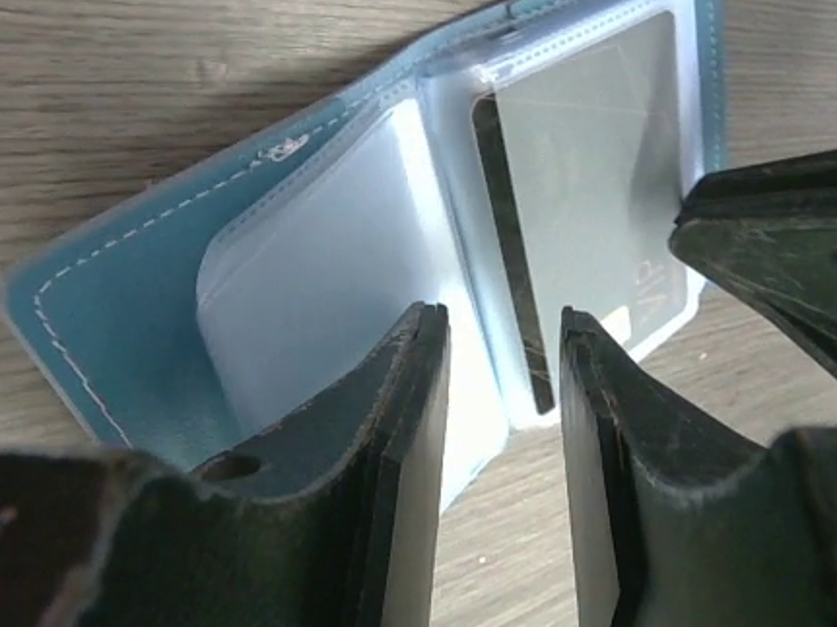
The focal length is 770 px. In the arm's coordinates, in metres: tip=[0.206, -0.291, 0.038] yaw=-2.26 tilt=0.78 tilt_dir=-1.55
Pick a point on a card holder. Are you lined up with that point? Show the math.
Card holder: pixel (208, 303)
Spot straight below the gripper: (459, 299)
Gap right in the image ≈ -0.049 m
Gap up in the image ≈ 0.014 m
Image right, in the arm's axes = (cos(yaw), sin(yaw)) = (cos(-2.26), sin(-2.26)) = (-0.636, -0.772)
Image up, in the arm's axes = (-sin(yaw), cos(yaw)) = (0.772, -0.636)
Move = gap right · image right + gap up · image up = -0.049 · (-0.636, -0.772) + 0.014 · (0.772, -0.636) = (0.042, 0.029) m
Target = tip + move = (0.206, -0.291) + (0.042, 0.029) = (0.248, -0.262) m
Length of the move = √(0.042² + 0.029²) = 0.051 m
Lined up (within 0.02 m)? 0.051 ≥ 0.02, so no
